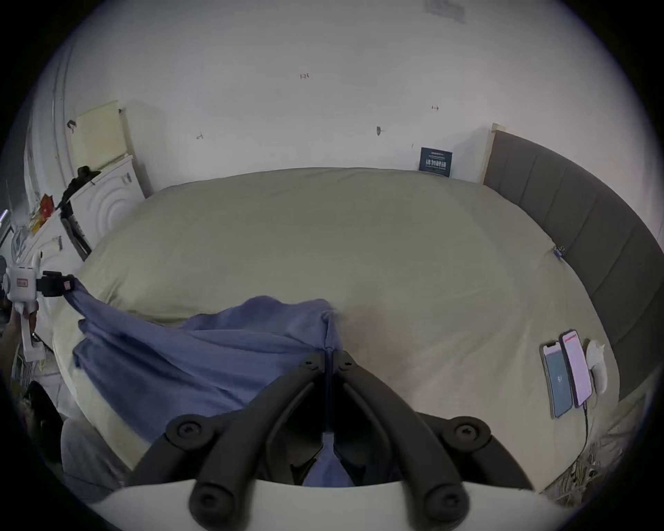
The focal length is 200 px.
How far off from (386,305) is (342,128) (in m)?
0.858

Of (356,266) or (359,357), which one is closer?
(359,357)

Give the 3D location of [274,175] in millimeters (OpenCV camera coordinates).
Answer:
(-261, -404, 798)

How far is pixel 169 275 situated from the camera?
0.344 metres

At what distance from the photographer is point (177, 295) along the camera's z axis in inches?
11.98

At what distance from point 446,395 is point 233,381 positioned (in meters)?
0.248

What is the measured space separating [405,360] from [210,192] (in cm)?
92.2

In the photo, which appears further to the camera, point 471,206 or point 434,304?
point 471,206

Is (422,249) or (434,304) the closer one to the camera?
(434,304)

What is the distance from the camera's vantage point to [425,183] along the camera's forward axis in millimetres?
693

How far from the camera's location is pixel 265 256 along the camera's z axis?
0.380 m

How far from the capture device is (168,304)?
28.7 cm

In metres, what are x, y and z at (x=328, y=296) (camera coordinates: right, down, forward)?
(-0.006, 0.048, 0.308)

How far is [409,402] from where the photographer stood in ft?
0.618

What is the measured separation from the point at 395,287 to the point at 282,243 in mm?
248

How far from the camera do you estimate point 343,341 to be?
0.253 meters

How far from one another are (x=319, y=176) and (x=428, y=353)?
28.79 inches

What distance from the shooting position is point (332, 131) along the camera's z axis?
79.1 cm

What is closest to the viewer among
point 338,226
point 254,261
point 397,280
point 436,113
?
point 397,280

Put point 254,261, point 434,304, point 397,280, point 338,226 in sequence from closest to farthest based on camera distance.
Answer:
point 434,304 < point 397,280 < point 254,261 < point 338,226

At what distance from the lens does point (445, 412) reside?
171 mm

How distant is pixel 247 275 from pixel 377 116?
2.902 feet

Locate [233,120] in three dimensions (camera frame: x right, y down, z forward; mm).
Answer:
(-508, -749, 742)
